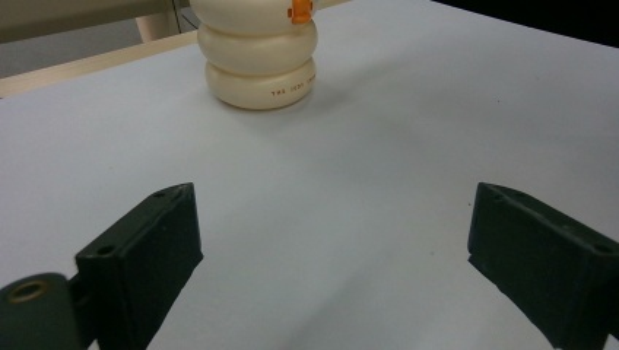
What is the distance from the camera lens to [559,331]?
0.067m

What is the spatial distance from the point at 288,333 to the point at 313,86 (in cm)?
23.7

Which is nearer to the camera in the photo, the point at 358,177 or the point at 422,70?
the point at 358,177

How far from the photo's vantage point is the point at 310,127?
27.2 centimetres

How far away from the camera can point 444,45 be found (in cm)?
40.7

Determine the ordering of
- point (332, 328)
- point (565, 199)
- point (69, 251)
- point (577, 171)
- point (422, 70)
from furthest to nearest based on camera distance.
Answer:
point (422, 70)
point (577, 171)
point (565, 199)
point (69, 251)
point (332, 328)

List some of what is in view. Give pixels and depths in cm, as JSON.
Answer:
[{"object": "holder", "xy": [260, 69], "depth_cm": 25.2}]

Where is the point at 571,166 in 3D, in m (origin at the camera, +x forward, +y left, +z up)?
(0.246, -0.205, 0.007)

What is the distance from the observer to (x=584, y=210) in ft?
0.704

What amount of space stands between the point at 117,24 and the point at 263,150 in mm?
2335

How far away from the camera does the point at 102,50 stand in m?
1.813

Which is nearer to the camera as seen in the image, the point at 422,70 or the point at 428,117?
the point at 428,117

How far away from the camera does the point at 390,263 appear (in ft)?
0.599

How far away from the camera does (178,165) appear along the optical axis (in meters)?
0.234

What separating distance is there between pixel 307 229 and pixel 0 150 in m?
0.243

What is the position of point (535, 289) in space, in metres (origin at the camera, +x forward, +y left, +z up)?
(0.073, -0.052, -0.027)

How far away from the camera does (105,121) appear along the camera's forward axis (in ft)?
0.886

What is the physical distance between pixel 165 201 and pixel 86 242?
0.145 m
